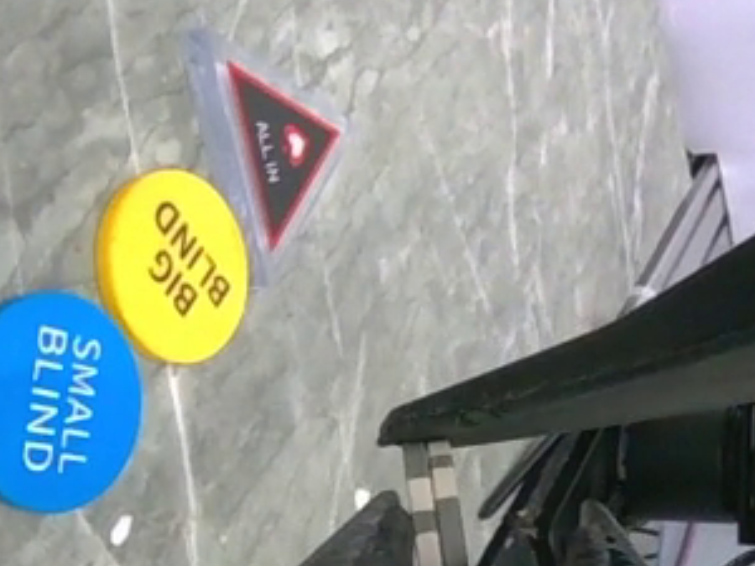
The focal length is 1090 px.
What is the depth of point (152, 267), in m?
0.272
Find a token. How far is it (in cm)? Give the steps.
Location: (169, 252)
Opposite edges: (172, 169), (172, 360)
Apparent size = 360 - 169 = 191 px
Actual size ≈ 4.9 cm
Depth = focal length * actual size / apparent size = 1090 * 4.9 / 191 = 28.0 cm
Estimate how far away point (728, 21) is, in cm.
70.9
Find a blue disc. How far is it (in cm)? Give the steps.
Location: (44, 396)
Opposite edges: (44, 293), (44, 511)
Apparent size = 511 - 293 = 218 px
Actual size ≈ 4.9 cm
Depth = focal length * actual size / apparent size = 1090 * 4.9 / 218 = 24.5 cm
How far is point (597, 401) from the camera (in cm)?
15.5
